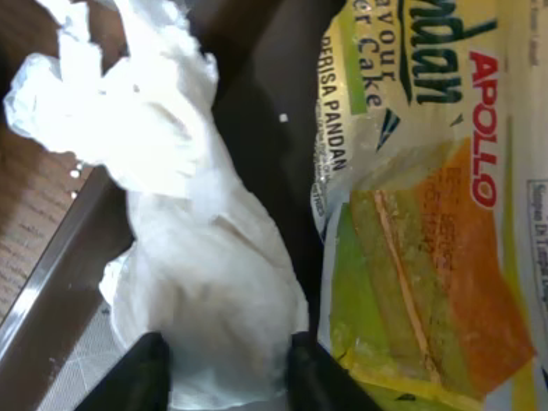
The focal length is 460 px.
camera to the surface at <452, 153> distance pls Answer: Estimated at 10.1 cm.
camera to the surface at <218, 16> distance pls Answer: Estimated at 10.4 cm.
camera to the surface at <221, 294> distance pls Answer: Estimated at 8.7 cm.
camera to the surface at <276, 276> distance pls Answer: Estimated at 9.0 cm.
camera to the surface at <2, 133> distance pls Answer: Estimated at 10.7 cm.
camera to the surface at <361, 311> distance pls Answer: Estimated at 10.5 cm.
